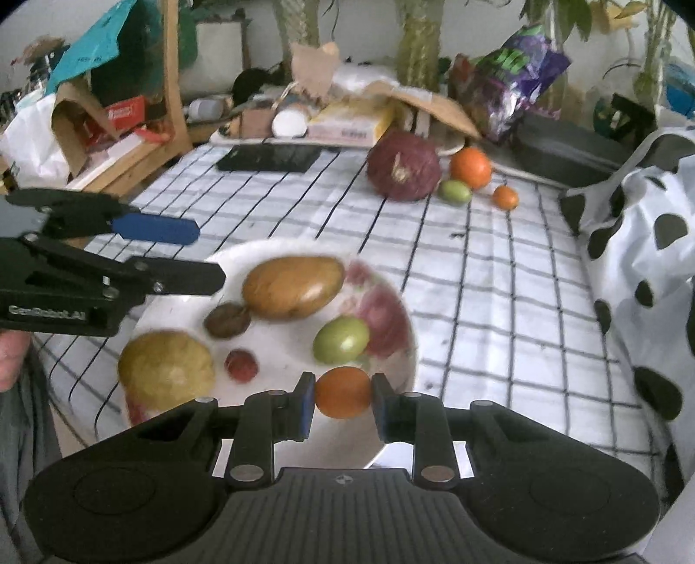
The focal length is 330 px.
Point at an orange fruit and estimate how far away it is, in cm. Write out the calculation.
Location: (343, 391)
Opposite edges: (343, 366), (343, 419)
Apparent size = 419 - 366 = 53 px
Actual size ≈ 2.2 cm
Distance = focal length × actual size / apparent size = 330 × 2.2 / 53 = 13.7 cm
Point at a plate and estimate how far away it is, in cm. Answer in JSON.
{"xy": [404, 321], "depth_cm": 20.2}
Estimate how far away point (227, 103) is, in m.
0.834
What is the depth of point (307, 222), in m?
0.324
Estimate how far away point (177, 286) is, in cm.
13.6
